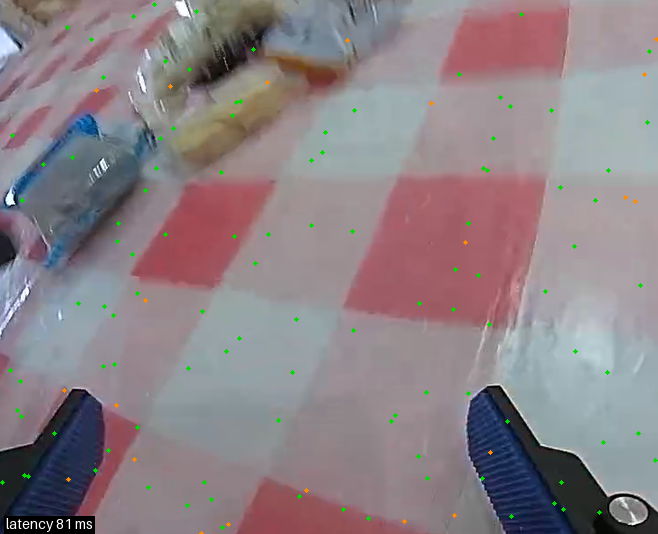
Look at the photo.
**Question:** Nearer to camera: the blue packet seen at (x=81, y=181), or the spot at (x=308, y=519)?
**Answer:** The spot at (x=308, y=519).

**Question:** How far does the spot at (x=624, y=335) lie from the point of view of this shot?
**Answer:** 12.7 cm.

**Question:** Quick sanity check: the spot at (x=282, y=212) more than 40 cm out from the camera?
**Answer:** No.

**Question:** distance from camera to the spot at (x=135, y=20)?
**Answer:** 52.9 cm.

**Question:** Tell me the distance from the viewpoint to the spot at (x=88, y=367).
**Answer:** 21.0 cm.

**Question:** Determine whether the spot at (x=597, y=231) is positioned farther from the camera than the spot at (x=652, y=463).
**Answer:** Yes.

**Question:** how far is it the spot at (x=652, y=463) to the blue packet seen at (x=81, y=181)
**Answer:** 26.4 cm.

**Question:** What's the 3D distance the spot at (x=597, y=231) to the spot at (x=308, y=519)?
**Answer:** 11.3 cm.

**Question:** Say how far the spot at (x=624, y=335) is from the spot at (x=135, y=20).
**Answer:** 56.4 cm.

